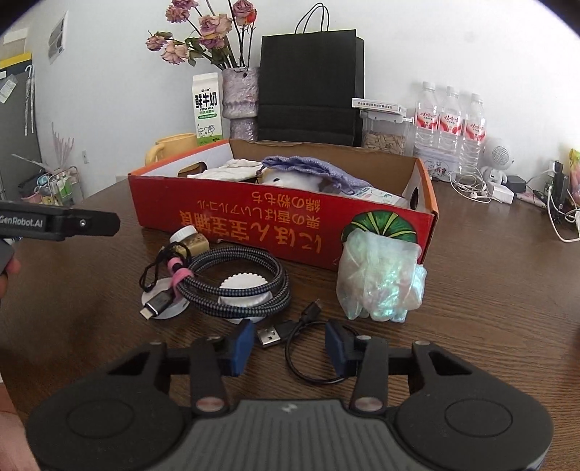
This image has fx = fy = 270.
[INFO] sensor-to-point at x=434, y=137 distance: 51.8 centimetres.
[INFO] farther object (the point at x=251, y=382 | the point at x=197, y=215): The point at x=197, y=215.
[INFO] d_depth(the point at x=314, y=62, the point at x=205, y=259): 27.6 centimetres.
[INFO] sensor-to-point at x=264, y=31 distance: 55.4 centimetres.
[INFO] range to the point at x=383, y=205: 17.9 centimetres.
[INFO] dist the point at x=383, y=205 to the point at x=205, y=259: 14.6 centimetres.
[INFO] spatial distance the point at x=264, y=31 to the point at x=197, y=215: 67.8 centimetres.
